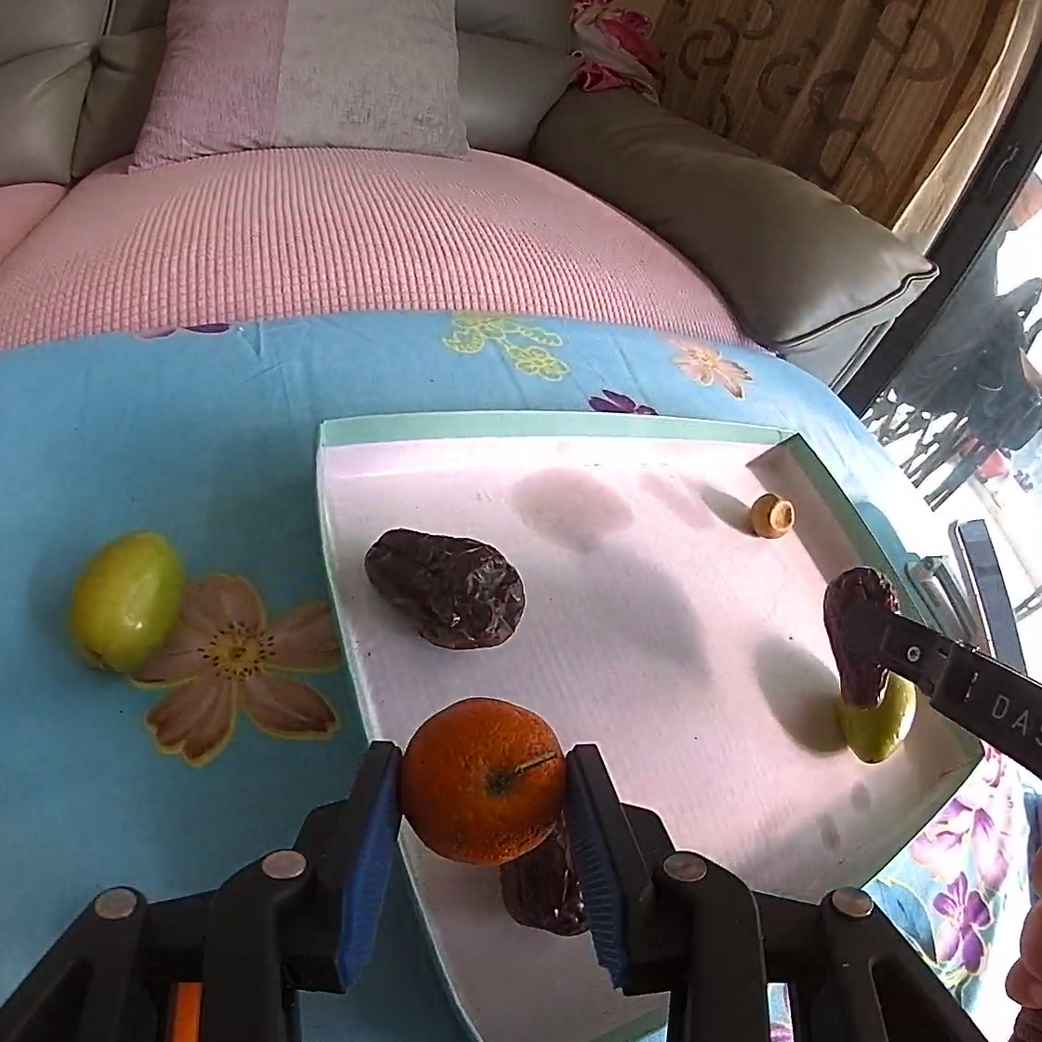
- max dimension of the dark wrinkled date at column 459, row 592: 5.3 cm
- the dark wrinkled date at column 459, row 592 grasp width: 3.6 cm
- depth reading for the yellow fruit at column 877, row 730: 20.1 cm
